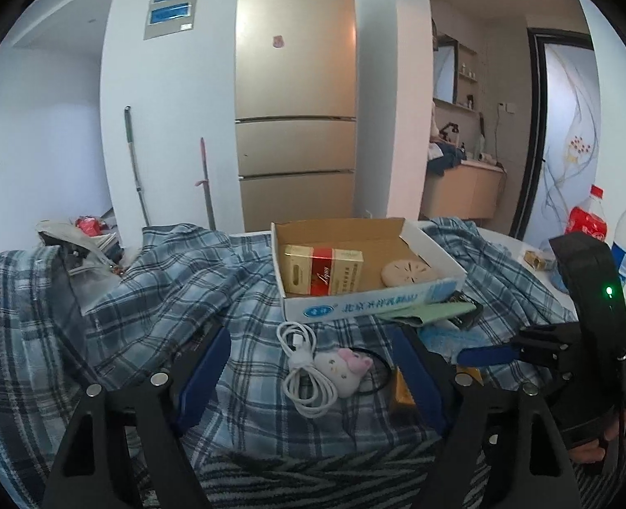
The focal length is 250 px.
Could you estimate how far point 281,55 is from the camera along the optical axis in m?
0.79

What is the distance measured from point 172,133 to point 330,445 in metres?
1.63

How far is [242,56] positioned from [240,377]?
108.4cm

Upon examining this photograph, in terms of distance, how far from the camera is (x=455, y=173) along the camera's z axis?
4.336ft

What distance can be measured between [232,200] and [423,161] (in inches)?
46.52

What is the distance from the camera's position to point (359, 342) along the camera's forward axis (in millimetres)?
246

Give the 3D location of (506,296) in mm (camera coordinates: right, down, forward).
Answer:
(284, 60, 289)

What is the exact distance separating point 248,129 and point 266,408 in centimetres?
100.5

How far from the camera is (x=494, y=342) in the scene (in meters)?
0.23

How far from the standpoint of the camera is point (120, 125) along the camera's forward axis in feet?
3.54

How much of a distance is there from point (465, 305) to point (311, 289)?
0.18 metres

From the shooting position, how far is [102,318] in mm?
178

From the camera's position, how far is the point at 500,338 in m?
0.24

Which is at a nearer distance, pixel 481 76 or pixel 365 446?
pixel 365 446

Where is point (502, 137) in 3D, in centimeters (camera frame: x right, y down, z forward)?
(154.6, -96.7, 147.2)

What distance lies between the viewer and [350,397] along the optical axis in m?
0.18

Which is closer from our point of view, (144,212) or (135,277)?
(135,277)

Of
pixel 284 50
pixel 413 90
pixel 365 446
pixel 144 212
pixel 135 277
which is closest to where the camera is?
pixel 365 446

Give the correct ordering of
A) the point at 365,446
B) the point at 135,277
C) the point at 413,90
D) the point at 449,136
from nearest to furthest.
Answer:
1. the point at 365,446
2. the point at 135,277
3. the point at 413,90
4. the point at 449,136

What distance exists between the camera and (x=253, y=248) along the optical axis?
414 millimetres

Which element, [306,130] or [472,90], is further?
[472,90]

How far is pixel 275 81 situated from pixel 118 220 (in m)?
1.38

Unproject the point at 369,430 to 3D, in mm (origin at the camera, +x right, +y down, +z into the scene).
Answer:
(42, 131, 153)
